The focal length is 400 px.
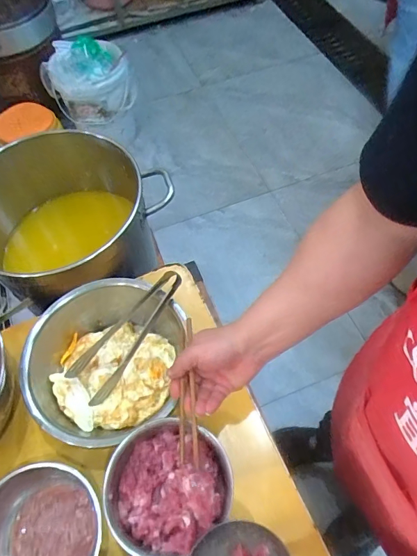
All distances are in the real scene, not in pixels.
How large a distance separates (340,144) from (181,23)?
4.411 feet

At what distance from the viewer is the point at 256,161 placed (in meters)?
1.829

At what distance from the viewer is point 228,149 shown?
186.1cm

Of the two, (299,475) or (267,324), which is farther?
(299,475)

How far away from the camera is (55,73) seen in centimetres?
152.8

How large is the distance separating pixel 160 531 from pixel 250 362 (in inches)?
9.06

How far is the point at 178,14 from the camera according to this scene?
2.465m

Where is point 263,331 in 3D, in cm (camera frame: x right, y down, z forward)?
(6.7, 6.6, 48.9)

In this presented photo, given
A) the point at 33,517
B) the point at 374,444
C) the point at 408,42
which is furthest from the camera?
the point at 408,42

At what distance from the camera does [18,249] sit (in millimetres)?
957

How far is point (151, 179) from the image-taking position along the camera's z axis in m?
0.849

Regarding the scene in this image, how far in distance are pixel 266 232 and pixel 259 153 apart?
1.496 feet

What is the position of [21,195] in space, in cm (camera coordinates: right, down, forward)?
(-40.7, -17.9, 87.3)

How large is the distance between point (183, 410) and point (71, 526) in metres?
0.241

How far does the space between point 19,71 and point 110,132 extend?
40.2 centimetres

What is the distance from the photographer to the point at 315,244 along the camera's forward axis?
0.464 metres

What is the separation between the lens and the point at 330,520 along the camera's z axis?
1.104 metres

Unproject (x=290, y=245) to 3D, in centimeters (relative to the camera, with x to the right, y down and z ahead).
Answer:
(32.2, -12.6, 156.7)

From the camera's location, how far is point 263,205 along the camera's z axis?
5.569 feet

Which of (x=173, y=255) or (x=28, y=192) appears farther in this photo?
(x=173, y=255)

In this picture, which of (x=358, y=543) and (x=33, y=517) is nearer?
(x=33, y=517)

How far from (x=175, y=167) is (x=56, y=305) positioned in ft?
4.250

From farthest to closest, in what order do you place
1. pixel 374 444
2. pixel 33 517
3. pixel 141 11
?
1. pixel 141 11
2. pixel 33 517
3. pixel 374 444
